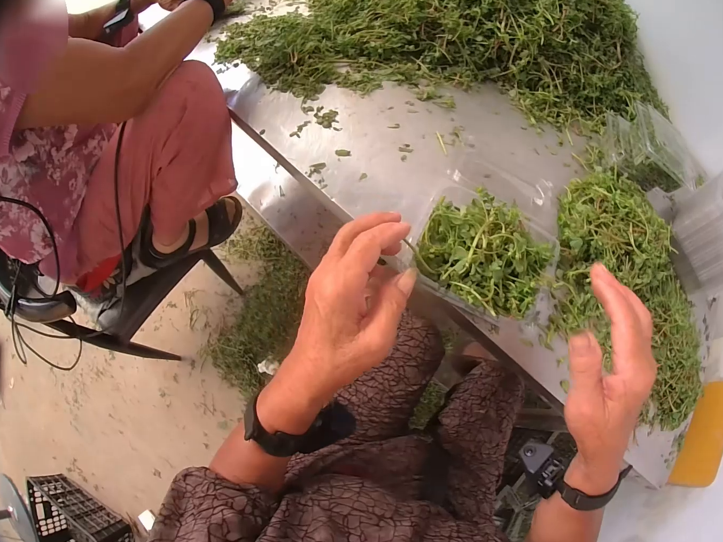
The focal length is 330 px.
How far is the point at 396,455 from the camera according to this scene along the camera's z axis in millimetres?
364

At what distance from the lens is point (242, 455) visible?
240 millimetres

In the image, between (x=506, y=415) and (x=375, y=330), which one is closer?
(x=375, y=330)

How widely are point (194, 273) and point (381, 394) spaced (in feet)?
2.855

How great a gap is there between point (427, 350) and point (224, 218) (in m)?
0.484

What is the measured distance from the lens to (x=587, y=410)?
6.33 inches

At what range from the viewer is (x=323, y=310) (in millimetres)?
208

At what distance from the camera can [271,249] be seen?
1.065m

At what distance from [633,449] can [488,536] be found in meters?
0.208

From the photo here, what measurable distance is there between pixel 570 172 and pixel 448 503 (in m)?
0.466

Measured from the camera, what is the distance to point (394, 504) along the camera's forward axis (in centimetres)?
25.5

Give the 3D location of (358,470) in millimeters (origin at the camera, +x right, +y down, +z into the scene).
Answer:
(-13, 229, 332)

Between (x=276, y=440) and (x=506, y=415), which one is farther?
(x=506, y=415)

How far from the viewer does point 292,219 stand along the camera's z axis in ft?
3.109

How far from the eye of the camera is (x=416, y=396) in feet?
1.455

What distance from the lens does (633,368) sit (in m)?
0.148

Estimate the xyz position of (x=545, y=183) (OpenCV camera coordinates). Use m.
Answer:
(0.220, -0.111, 0.347)

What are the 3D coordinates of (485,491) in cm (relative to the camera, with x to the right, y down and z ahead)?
(16.0, 31.4, 36.4)

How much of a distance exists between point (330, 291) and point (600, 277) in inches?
7.32

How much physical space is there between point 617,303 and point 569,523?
0.722 feet
